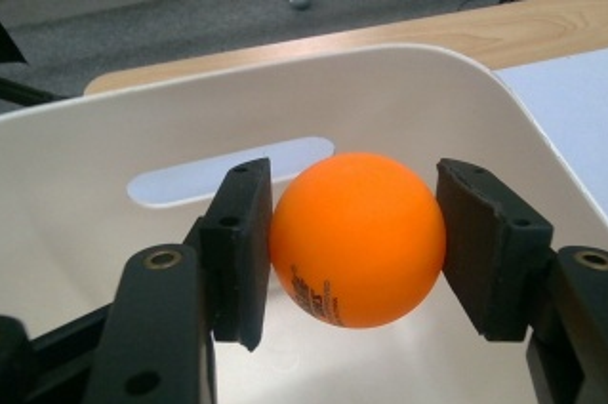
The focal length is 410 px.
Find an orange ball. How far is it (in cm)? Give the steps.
Pixel: (357, 233)
Edge pixels: (357, 153), (357, 326)
Apparent span = 326 - 153 = 173 px
True span ≈ 4.5 cm
Distance = focal length * true span / apparent span = 410 * 4.5 / 173 = 10.7 cm
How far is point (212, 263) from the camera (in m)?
0.084
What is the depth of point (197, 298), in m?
0.067
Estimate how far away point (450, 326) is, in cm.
21.2
